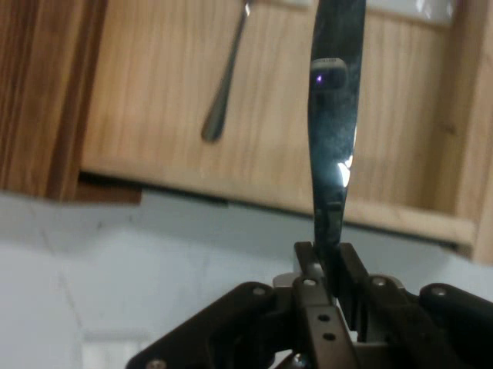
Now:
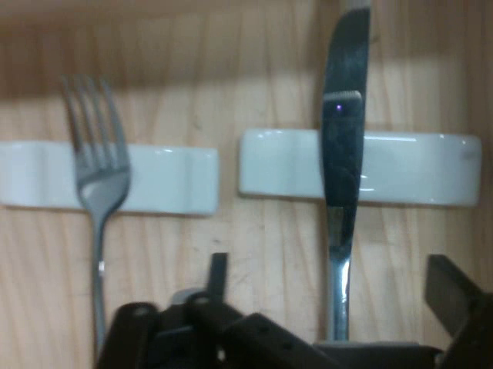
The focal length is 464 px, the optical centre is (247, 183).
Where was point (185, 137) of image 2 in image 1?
out of view
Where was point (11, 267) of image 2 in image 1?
[187, 19]
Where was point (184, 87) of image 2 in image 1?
out of view
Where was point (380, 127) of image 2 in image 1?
out of view
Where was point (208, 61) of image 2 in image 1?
out of view
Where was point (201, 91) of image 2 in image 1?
out of view
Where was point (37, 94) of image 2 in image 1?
out of view
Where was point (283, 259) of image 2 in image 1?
hidden
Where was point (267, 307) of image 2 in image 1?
hidden
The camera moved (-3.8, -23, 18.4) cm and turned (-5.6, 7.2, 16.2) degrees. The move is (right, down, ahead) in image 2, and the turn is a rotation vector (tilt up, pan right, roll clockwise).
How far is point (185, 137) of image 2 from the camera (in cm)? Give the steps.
Same point in image 1: out of view, so can't triangulate
Estimated depth ≈ 25.0 cm
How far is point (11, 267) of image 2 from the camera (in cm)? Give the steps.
Same point in image 1: (187, 19)
Lens distortion: small
With the camera's turn undone = (187, 19) rotated by (5.6, -7.2, -16.2) degrees = (70, -6)
Parallax in y = -6 − 267 = -273 px
Pixels from centre = -6 − 183 = -189 px
Depth = (focal length × move down − pixels from centre × move ahead) / parallax = (464 × (-23) − (-189) × 18.4) / (-273) = (-10672 − (-3477.6)) / (-273) = -7194.4 / (-273) = 26.4 cm
